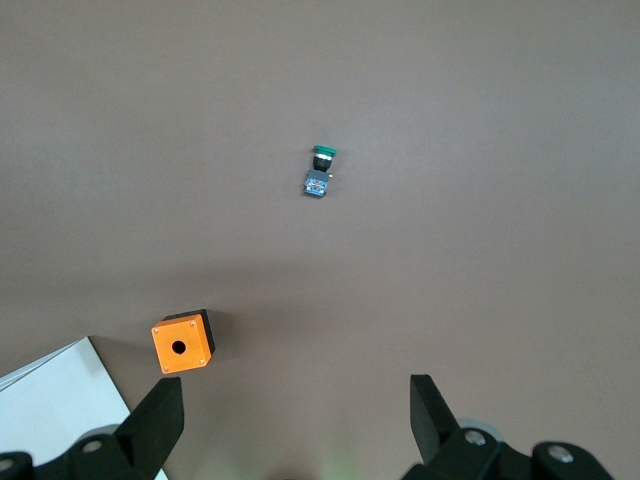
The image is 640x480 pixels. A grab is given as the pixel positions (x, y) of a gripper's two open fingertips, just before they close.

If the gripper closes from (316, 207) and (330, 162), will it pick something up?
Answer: No

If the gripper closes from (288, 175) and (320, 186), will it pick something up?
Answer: No

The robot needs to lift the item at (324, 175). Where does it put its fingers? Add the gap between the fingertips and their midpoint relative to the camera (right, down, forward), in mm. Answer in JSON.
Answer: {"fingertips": [[300, 177], [332, 187]], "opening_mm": 55, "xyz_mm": [-9, -97, 642]}

